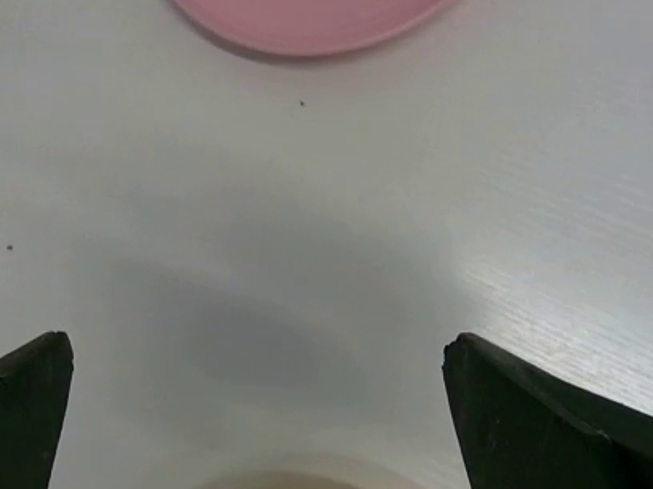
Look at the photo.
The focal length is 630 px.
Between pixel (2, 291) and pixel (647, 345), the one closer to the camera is pixel (647, 345).
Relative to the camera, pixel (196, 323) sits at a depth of 0.325m.
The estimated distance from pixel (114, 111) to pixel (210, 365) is 0.150m.
